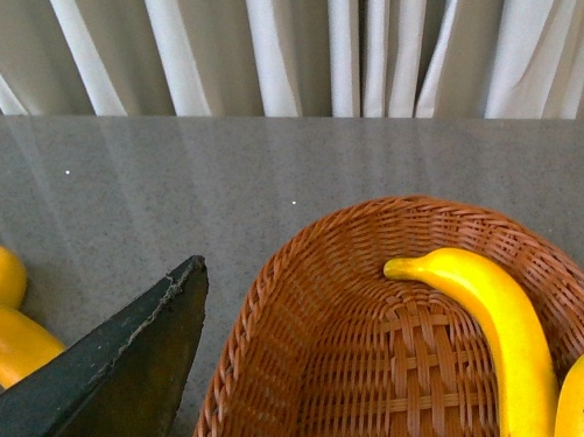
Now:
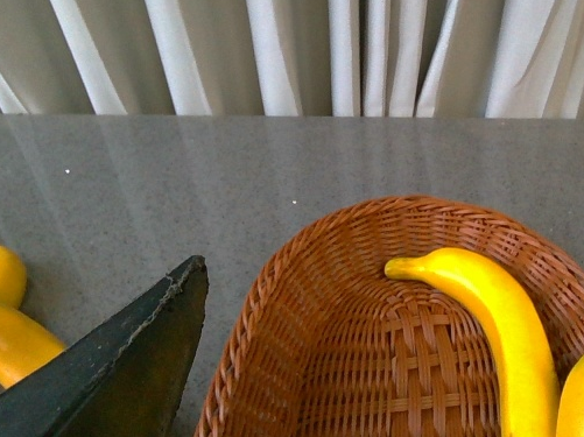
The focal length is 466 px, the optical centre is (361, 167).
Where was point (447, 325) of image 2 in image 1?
[446, 325]
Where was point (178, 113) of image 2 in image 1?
[178, 114]
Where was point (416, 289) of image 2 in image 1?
[415, 289]
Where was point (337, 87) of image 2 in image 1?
[337, 88]
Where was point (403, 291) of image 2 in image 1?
[403, 292]
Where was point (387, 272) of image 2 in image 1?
[386, 272]
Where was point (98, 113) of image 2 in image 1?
[98, 114]
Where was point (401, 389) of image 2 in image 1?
[400, 389]
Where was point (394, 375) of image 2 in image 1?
[393, 376]
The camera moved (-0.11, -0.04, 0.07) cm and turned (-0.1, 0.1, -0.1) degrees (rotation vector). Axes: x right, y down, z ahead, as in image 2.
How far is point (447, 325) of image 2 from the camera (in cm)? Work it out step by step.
Same point in image 1: (446, 325)
Lens distortion: small
Corrected for the turn = (446, 325) rotated by (0.1, -0.1, 0.1) degrees = (445, 324)
Parallax in x = 445 − 447 = -2 px, too small to triangulate
Depth by eye ≈ 35.5 cm
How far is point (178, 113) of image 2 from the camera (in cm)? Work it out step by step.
Same point in image 1: (178, 114)
Lens distortion: small
Corrected for the turn = (178, 114) rotated by (0.1, -0.1, 0.1) degrees = (177, 113)
Parallax in x = 177 − 178 = -1 px, too small to triangulate
Depth by eye ≈ 70.9 cm
